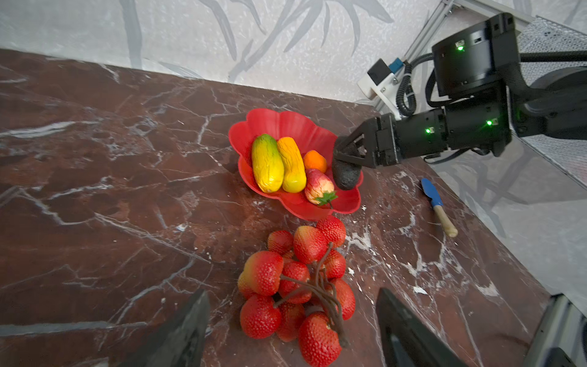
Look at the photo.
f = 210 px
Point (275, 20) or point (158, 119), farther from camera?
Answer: Point (275, 20).
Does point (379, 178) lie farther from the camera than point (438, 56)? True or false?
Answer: True.
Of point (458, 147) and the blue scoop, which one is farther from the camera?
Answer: The blue scoop.
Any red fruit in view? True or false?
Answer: True.
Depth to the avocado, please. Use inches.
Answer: About 13.8 inches.
